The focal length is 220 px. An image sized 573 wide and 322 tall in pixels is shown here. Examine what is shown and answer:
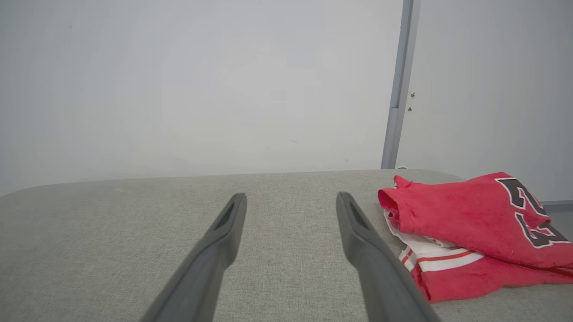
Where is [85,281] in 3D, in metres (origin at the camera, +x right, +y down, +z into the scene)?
(-0.226, 0.117, 0.240)

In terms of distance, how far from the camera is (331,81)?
0.56 m

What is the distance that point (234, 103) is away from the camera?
22.94 inches

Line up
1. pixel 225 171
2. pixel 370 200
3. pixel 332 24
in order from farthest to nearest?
pixel 225 171 > pixel 332 24 > pixel 370 200

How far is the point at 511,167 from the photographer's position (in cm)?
70.4

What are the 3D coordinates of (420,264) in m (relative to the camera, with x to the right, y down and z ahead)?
(0.131, 0.085, 0.214)

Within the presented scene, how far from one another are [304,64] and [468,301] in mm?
535

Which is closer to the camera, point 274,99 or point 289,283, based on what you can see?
point 289,283

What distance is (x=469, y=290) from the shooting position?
0.20 metres

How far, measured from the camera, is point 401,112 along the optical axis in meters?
0.63

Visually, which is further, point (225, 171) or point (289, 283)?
point (225, 171)

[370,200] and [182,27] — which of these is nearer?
[370,200]

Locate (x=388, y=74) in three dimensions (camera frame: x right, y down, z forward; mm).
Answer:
(254, -258, 547)

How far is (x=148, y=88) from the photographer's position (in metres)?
0.57

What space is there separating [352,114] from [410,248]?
1.404 feet

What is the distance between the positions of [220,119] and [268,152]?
0.512 ft

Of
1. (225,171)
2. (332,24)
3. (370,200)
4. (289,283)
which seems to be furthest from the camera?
(225,171)

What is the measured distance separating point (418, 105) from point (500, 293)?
1.825 ft

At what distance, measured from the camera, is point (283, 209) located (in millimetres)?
335

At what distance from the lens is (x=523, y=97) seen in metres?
0.61

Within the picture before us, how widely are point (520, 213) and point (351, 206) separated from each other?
0.913 feet

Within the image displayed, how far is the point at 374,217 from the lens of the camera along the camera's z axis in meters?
0.31

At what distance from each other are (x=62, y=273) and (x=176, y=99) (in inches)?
18.02
